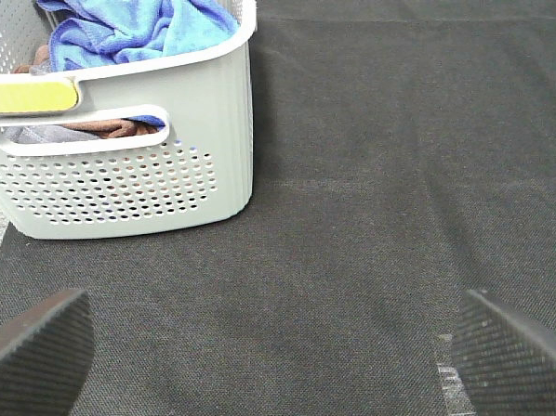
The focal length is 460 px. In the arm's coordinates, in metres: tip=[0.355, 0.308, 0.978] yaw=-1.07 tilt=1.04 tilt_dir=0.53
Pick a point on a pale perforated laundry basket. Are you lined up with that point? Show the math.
Pale perforated laundry basket: pixel (138, 176)
Spot straight below the gripper: below the image
Gap right in the image ≈ -0.116 m
Gap up in the image ≈ 0.199 m
Image right, in the arm's axes = (cos(yaw), sin(yaw)) = (cos(-1.07), sin(-1.07)) = (0.480, -0.877)
Image up, in the arm's axes = (-sin(yaw), cos(yaw)) = (0.877, 0.480)
Move = gap right * image right + gap up * image up = -0.116 * (0.480, -0.877) + 0.199 * (0.877, 0.480) = (0.119, 0.197) m
Goal = tip + move = (0.355, 0.308) + (0.119, 0.197) = (0.474, 0.505) m
Distance to move = sqrt(0.119^2 + 0.197^2) = 0.230 m
Lined up (within 0.02 m)? 0.230 >= 0.02, so no
